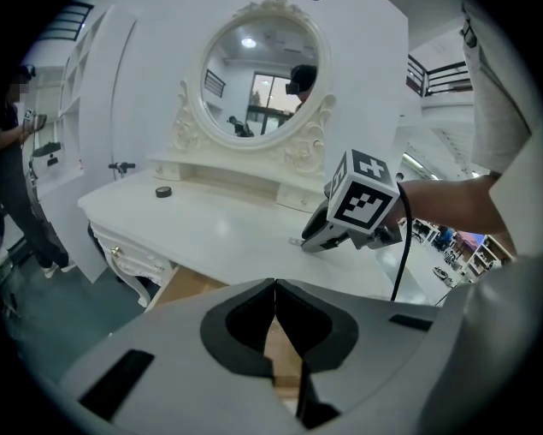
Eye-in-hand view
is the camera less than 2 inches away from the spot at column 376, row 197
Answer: No
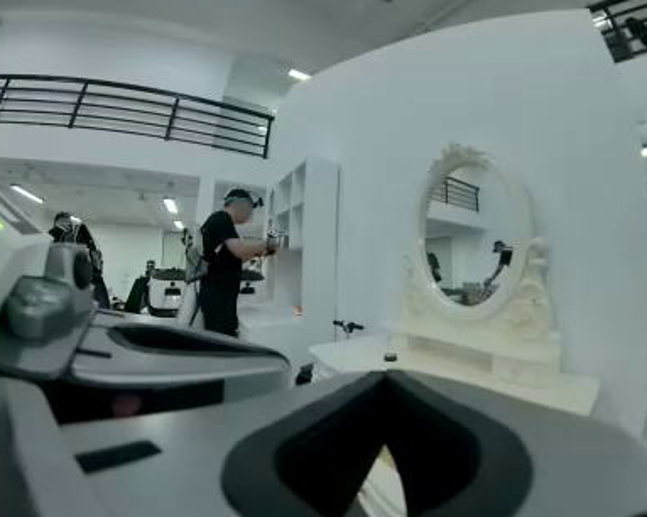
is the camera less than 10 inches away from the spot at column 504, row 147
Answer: No
